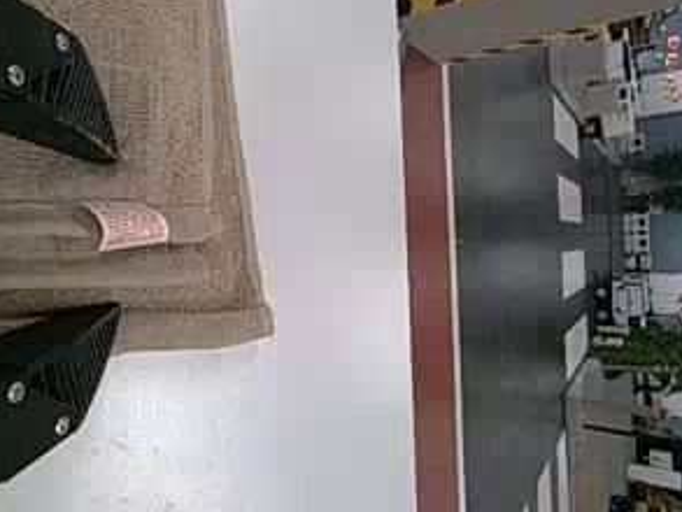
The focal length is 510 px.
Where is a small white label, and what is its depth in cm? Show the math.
Pixel: (133, 224)
Edge pixels: (126, 203), (126, 247)
Size in the image = 247 - 203 = 44 px
Actual size ≈ 1.8 cm
Distance from the camera = focal length · actual size / size in the image = 510 · 1.8 / 44 = 20.9 cm
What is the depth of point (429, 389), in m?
2.622
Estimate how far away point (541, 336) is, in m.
4.831
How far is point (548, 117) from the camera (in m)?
5.730
